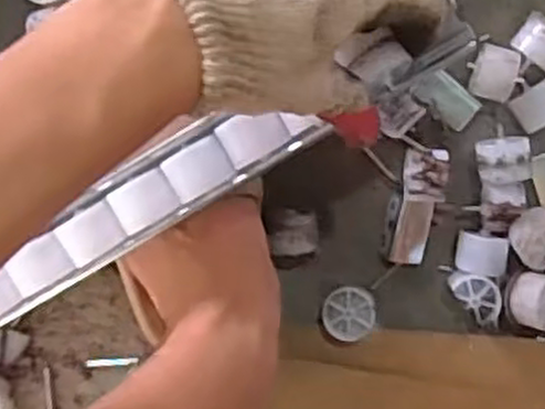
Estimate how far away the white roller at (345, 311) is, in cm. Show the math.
Opposite edges: (319, 315), (377, 315)
True span ≈ 3.9 cm
Apparent span = 377 − 319 = 58 px
Focal length ≈ 810 px
Distance = focal length × true span ÷ apparent span = 810 × 3.9 ÷ 58 = 54.5 cm
